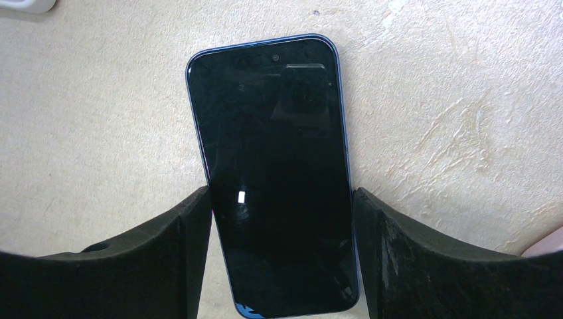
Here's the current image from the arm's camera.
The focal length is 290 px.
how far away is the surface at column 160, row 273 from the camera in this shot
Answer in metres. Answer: Roughly 0.084 m.
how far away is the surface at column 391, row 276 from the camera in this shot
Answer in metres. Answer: Roughly 0.094 m.
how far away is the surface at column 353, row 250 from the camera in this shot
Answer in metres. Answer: Roughly 0.150 m.
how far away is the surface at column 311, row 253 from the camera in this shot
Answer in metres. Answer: Roughly 0.152 m.
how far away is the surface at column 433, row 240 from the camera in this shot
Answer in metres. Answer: Roughly 0.082 m.
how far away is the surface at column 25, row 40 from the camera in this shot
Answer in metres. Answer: Roughly 0.171 m.
